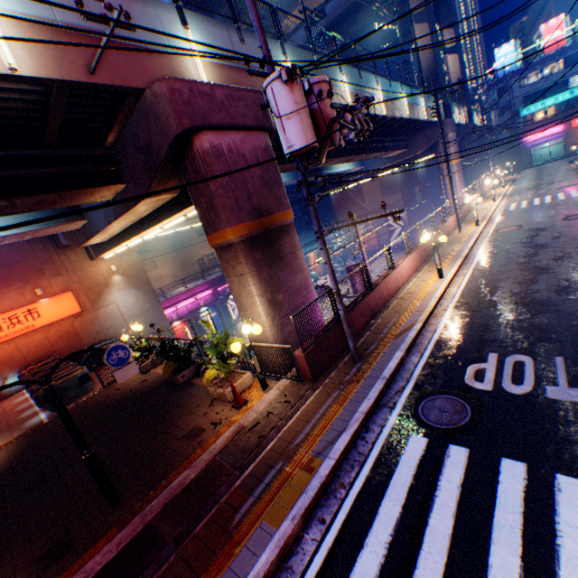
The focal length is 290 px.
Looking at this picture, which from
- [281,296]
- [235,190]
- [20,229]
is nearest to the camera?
[235,190]

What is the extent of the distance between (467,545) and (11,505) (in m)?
10.5

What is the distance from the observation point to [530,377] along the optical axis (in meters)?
6.52

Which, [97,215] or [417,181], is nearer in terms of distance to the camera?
[97,215]

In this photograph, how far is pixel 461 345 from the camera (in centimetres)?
849

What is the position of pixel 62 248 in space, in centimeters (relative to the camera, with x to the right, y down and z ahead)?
(-1539, -273, 1966)

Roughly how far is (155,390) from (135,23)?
1180cm

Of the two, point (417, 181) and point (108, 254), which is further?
point (417, 181)

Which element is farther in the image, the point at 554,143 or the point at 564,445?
the point at 554,143

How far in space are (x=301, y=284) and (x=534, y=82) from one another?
6330cm

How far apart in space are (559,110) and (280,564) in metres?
69.8

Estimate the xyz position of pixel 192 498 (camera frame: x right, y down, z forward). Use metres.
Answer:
(-1.97, 4.28, 5.91)

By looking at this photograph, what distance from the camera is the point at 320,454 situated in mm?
6098

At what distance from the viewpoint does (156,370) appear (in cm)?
1341

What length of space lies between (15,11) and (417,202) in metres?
53.2

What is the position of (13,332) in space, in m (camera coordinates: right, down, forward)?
(-16.65, 2.64, 17.44)

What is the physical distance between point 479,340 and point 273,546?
24.4ft

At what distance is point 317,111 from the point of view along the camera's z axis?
712cm

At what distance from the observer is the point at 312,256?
46656 millimetres

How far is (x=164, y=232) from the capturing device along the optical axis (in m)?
34.3

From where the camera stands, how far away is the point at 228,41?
10.2 metres

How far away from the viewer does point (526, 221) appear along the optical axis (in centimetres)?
1880

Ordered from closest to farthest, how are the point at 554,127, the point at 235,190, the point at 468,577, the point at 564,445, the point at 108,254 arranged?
the point at 468,577 < the point at 564,445 < the point at 235,190 < the point at 108,254 < the point at 554,127
